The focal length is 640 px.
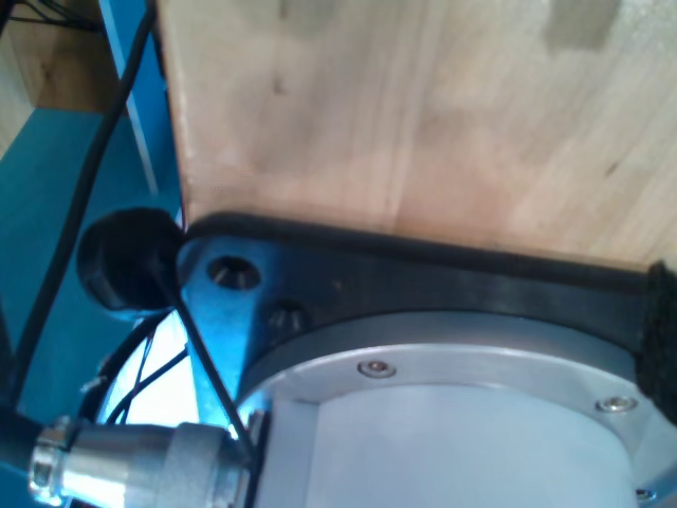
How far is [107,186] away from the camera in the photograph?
116.8 cm

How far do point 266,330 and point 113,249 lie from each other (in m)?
0.038

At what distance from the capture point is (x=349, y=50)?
0.095m

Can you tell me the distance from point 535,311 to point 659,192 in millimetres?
32

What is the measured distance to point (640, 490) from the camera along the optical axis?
147mm

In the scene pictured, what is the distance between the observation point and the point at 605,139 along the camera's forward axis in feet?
0.334

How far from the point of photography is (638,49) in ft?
0.296

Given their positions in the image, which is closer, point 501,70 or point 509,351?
point 501,70

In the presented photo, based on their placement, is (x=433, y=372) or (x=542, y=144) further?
(x=433, y=372)

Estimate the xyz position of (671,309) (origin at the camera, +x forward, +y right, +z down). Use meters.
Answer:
(0.121, 0.062, 0.010)

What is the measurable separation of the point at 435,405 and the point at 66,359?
3.566 ft

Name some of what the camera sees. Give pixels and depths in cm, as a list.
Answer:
- pale wood panel (423,115): 10.2 cm
- black bracket (423,274): 12.4 cm
- metal flange (454,360): 13.0 cm

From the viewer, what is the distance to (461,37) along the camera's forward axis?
0.300ft

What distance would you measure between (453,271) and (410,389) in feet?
0.109

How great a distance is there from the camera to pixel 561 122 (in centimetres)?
10.0

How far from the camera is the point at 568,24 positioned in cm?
8.9

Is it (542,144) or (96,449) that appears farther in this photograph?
(96,449)

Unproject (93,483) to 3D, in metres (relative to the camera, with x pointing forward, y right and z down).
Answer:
(0.145, -0.054, 0.050)
